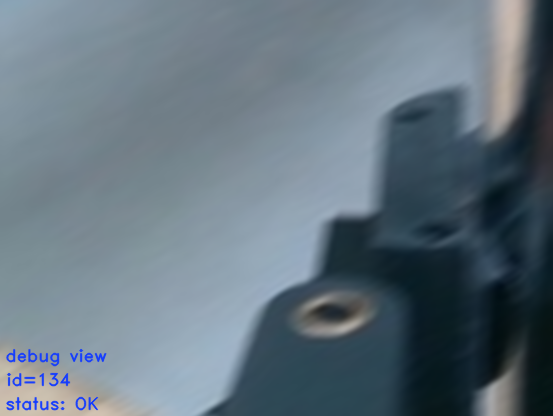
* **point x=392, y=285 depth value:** 7.9cm
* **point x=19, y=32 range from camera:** 31.8cm
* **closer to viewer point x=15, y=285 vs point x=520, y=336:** Point x=520, y=336
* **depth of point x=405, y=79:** 27.9cm
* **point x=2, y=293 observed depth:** 23.3cm
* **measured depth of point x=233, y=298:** 22.4cm
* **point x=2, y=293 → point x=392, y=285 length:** 17.1cm
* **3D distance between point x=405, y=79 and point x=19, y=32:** 13.0cm
